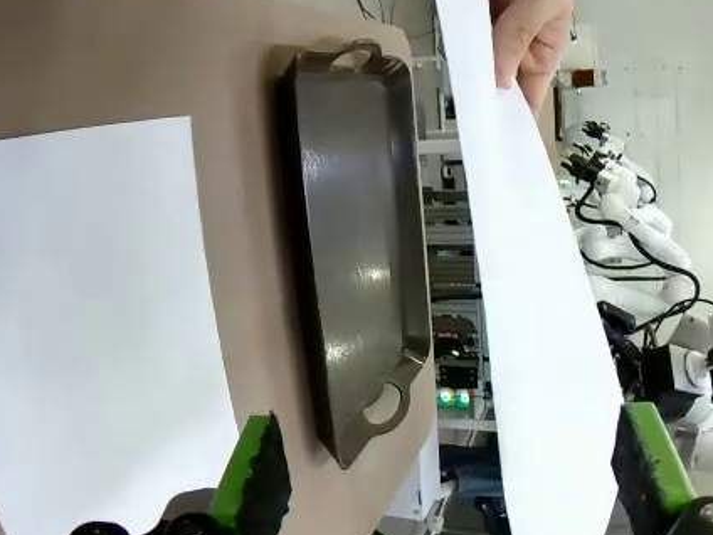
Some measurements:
Does pixel x=343, y=344 sit beyond the 130 centimetres mark from the camera?
No
Distance of pixel x=367, y=96 from the lens (cm)?
It's roughly 65.0 centimetres from the lens.
What's the range from the camera to pixel x=705, y=91 (cm)?
Its depth is about 376.0 centimetres.
Pixel x=172, y=369 is less than 90 centimetres from camera, true?
Yes
Can you tell if pixel x=586, y=93 is more than 810 centimetres away from the camera?
No
